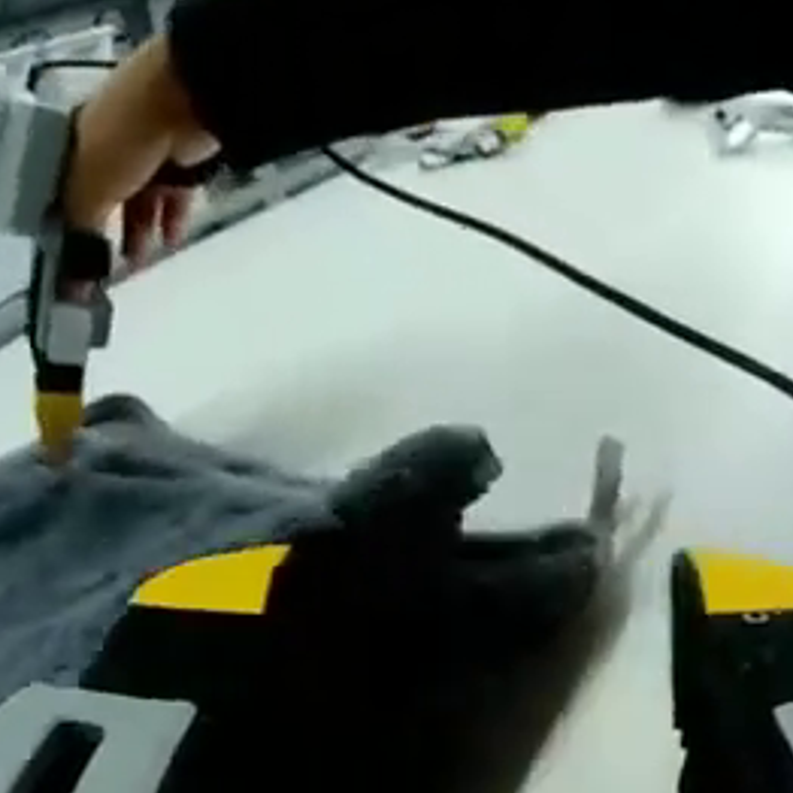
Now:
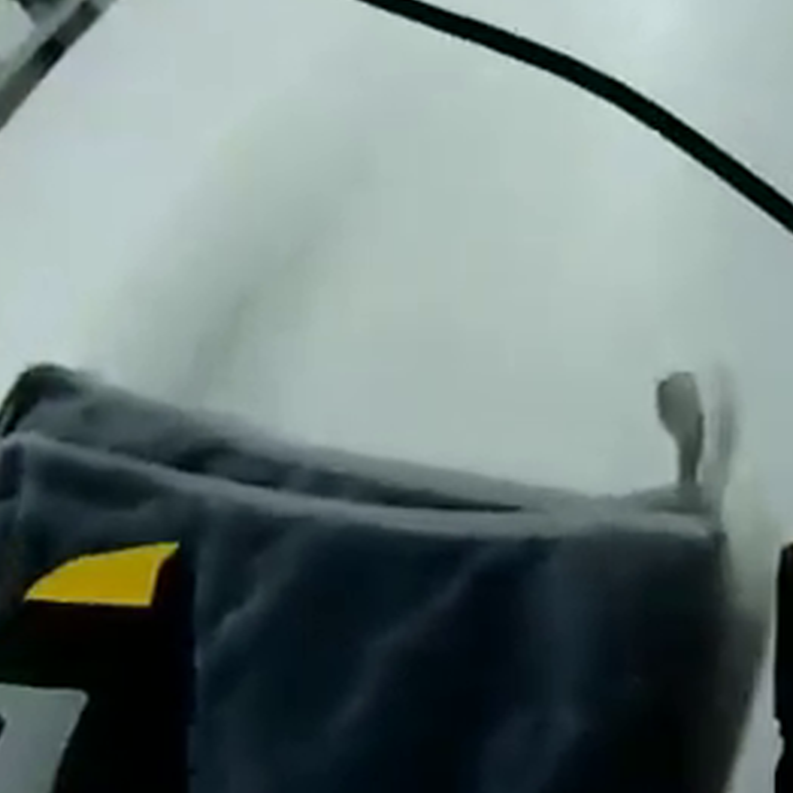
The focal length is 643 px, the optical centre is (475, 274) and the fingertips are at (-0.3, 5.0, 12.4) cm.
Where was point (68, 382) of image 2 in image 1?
[137, 413]
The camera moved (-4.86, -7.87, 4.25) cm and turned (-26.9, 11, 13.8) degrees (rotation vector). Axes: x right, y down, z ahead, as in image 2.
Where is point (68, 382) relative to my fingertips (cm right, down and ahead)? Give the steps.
Match in image 1: (137, 413)
Lens distortion: large, but it mostly cancels out here
Corrected for the turn = (137, 413) rotated by (26.9, -11, -13.8) degrees = (-19, 208)
Shift in y = 208 − 382 = -174 px
Pixels from centre = 208 − 274 = -66 px
Depth = (focal length × move down − pixels from centre × move ahead) ÷ shift = (643 × (-7.87) − (-66) × 4.25) ÷ (-174) = (-5060.41 − (-280.5)) ÷ (-174) = -4779.91 ÷ (-174) = 27.5 cm
Right of the camera ≈ -20.6 cm
Down from the camera ≈ 5.5 cm
From the fingertips = (right, down, depth) − fingertips = (-20.6, 5.5, 27.5) − (-0.3, 5.0, 12.4) = (-20.3, 0.5, 15.1) cm
Is that point where the fingertips would close? no
